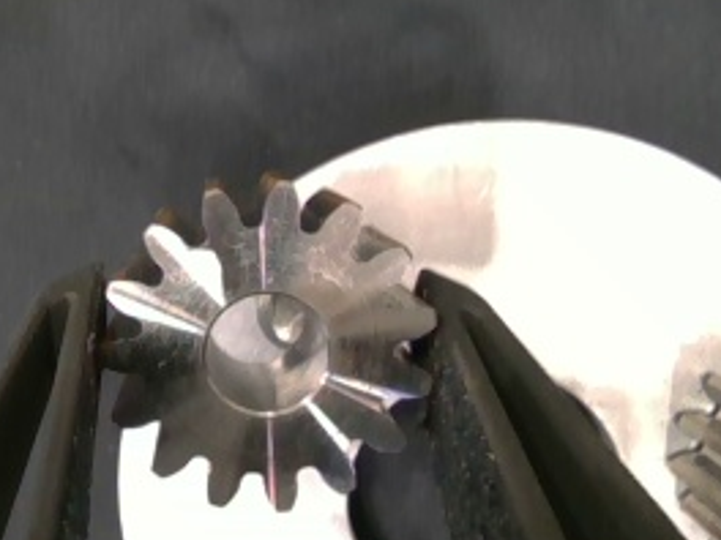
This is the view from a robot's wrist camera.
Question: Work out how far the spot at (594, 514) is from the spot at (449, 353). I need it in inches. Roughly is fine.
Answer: Best guess: 1 inch.

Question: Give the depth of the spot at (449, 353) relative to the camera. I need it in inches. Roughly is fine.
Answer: It's roughly 4 inches from the lens.

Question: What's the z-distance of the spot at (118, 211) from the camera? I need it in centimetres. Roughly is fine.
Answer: That's 16 centimetres.

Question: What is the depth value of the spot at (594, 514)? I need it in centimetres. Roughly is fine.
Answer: I'd estimate 9 centimetres.

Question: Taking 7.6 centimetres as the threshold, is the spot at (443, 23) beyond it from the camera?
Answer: Yes.

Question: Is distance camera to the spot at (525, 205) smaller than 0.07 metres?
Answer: No.

